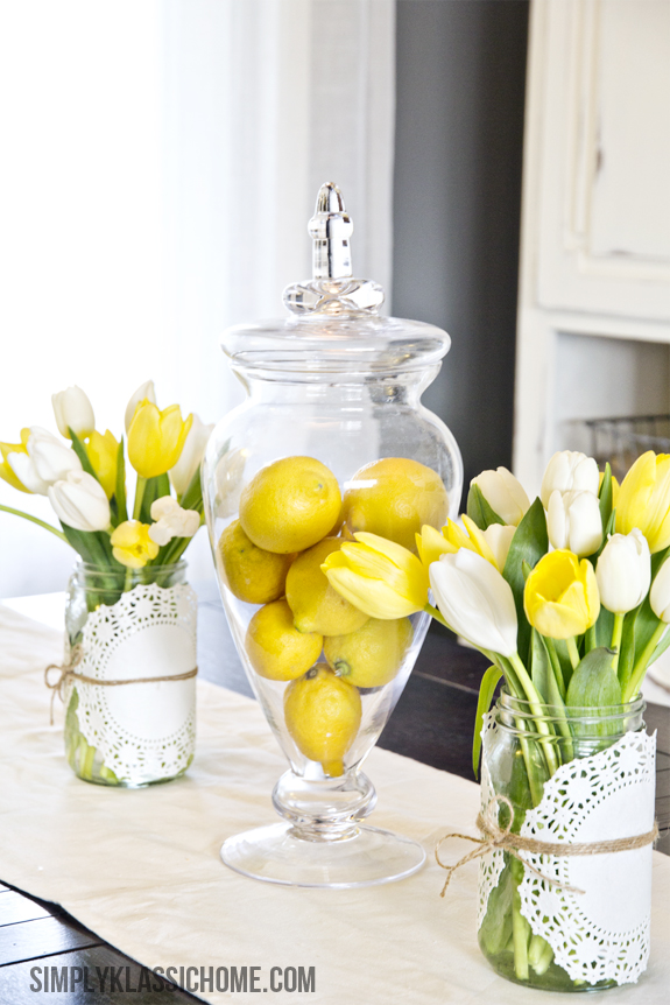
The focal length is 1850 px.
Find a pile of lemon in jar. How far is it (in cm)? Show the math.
Pixel: (307, 595)
Edges: (309, 758), (332, 473)
Apparent span = √((332 - 309)² + (758 - 473)²) = 286 px
Actual span ≈ 19.2 cm
Depth = focal length × actual span / apparent span = 1850 × 19.2 / 286 = 124.2 cm
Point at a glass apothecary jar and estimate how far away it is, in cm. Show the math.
Pixel: (296, 517)
Edges: (314, 884), (331, 184)
Apparent span = √((331 - 314)² + (884 - 184)²) = 700 px
Actual span ≈ 47.9 cm
Depth = focal length × actual span / apparent span = 1850 × 47.9 / 700 = 126.6 cm
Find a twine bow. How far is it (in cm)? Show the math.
Pixel: (530, 844)
Edges: (437, 844), (651, 842)
Apparent span = √((651 - 437)² + (844 - 842)²) = 214 px
Actual span ≈ 12.8 cm
Depth = focal length × actual span / apparent span = 1850 × 12.8 / 214 = 110.7 cm
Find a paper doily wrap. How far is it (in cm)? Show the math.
Pixel: (603, 878)
Edges: (589, 983), (593, 754)
Apparent span = √((593 - 589)² + (983 - 754)²) = 229 px
Actual span ≈ 13.5 cm
Depth = focal length × actual span / apparent span = 1850 × 13.5 / 229 = 109.1 cm
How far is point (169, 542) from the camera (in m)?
1.454
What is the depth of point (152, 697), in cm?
144.2
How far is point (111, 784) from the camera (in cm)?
145.0
